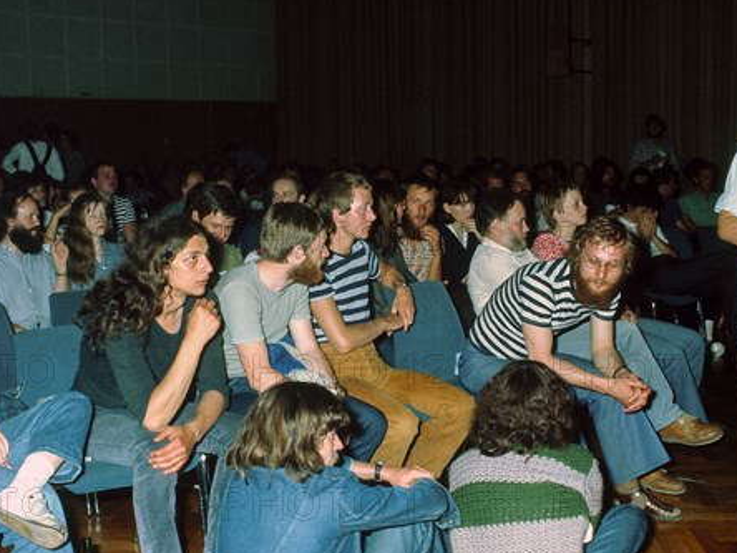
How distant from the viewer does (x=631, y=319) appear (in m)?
4.60

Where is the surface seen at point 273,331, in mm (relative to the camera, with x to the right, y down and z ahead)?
(-326, 187, 3799)

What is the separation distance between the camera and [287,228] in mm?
3686

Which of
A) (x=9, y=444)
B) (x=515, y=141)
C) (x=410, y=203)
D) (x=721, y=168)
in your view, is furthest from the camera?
(x=515, y=141)

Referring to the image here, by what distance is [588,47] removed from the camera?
11.7 m

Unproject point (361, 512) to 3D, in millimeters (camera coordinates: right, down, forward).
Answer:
(-17, 543, 2552)

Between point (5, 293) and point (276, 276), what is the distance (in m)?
1.62

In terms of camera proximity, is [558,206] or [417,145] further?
[417,145]

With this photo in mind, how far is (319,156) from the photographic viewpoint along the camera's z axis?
571 inches

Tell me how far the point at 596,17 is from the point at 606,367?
325 inches

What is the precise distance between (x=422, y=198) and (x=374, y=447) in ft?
7.08

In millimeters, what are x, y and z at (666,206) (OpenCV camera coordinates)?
(2082, -487, 7724)

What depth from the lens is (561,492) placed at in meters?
2.64

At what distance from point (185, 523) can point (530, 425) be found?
170 centimetres

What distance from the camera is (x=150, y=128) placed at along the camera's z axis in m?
12.9

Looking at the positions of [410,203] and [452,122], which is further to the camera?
[452,122]

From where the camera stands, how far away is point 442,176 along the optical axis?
9.42m

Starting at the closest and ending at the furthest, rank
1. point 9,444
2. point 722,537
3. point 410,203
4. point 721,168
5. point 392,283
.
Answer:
point 9,444 → point 722,537 → point 392,283 → point 410,203 → point 721,168

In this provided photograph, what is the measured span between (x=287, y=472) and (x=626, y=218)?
4098mm

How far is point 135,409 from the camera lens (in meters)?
3.31

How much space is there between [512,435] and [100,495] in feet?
7.05

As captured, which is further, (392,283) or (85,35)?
(85,35)

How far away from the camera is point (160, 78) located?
12.9 metres
